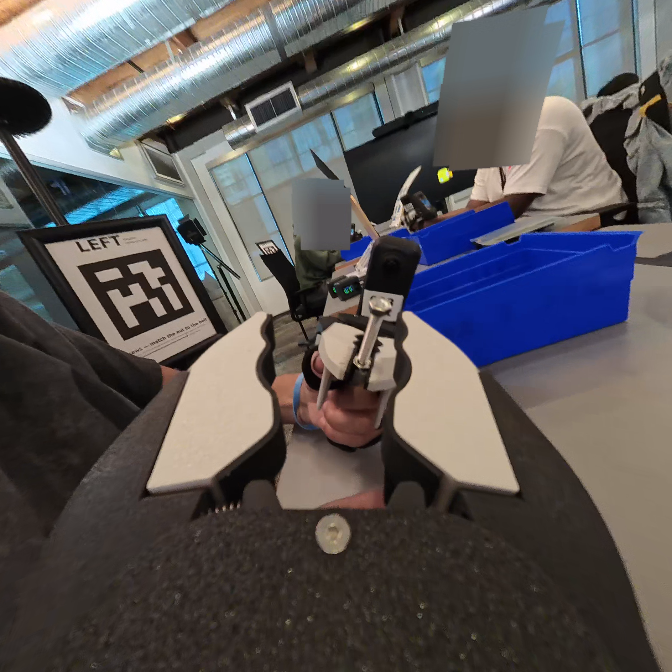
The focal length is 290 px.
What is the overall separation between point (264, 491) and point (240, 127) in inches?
198.10

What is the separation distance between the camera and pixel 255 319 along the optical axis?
4.58 inches

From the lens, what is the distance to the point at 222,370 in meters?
0.090

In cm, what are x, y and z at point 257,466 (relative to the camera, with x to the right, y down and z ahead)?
(-1.9, 3.1, 6.9)

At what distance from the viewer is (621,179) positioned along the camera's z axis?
1054 mm

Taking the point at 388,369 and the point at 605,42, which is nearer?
the point at 388,369

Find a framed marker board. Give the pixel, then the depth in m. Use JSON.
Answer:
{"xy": [125, 289], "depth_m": 0.560}

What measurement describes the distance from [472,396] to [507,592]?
1.81 inches

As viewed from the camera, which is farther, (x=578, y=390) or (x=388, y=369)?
(x=578, y=390)

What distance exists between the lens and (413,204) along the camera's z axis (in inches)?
48.60

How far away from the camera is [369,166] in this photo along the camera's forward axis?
3.600 metres

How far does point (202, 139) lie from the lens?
13.842 ft

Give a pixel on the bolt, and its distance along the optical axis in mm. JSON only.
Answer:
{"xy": [371, 337], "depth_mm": 150}

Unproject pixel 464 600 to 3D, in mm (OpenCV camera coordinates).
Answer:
(19, 39, 42)

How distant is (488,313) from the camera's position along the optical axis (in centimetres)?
33.0

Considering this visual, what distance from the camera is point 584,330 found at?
342mm

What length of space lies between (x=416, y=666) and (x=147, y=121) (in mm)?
4206

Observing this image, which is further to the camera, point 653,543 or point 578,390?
point 578,390

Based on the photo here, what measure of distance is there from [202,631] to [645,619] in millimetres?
210
